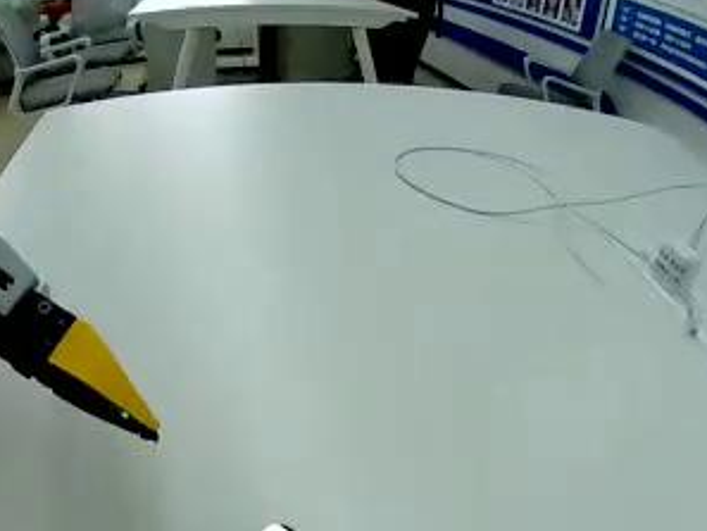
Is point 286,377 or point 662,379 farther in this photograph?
point 662,379

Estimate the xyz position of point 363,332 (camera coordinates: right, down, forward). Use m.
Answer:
(0.006, 0.038, 0.287)

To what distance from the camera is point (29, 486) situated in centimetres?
17.6

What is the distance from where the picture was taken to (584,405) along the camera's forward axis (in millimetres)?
261

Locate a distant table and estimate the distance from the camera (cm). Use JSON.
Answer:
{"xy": [255, 10], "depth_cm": 183.6}

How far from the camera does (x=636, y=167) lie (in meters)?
0.658

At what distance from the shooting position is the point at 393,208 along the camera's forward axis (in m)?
0.416

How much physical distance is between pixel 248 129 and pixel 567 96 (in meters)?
2.255

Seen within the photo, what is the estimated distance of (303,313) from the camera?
295 millimetres

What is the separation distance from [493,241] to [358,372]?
191mm

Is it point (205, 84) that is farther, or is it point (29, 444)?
point (205, 84)

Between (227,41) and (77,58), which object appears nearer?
(77,58)

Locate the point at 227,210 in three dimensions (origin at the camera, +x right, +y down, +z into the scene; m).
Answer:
(-0.098, -0.045, 0.386)

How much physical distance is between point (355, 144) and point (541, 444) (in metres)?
0.381

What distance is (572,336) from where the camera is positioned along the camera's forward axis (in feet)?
1.018

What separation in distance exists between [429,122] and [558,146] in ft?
0.603

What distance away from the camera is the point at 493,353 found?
287 millimetres

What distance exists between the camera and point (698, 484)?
221 mm
